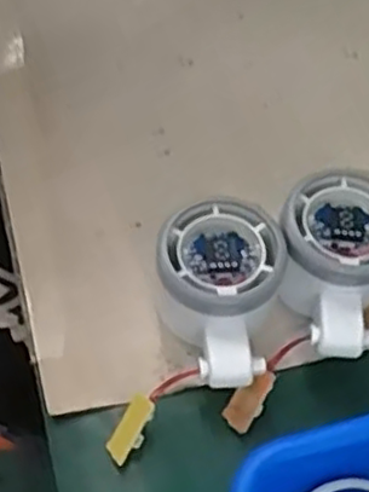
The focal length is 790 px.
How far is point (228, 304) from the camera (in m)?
0.337
